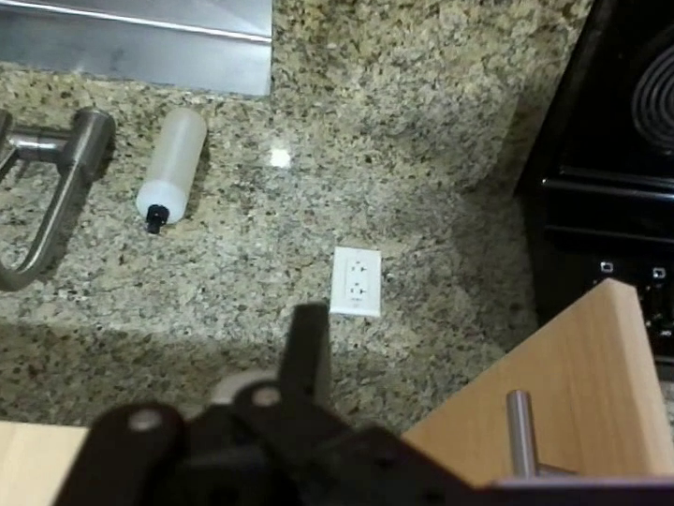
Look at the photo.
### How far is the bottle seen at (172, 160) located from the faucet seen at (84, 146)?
~150 mm

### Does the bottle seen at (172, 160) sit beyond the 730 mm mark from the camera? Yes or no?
Yes

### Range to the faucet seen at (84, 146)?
~1041 mm

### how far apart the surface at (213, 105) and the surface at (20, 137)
~289 mm

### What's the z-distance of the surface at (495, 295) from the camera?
~1019 mm

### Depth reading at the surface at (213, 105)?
~1011 mm

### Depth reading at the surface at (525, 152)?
~1021 mm

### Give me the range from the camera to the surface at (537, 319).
~994 mm

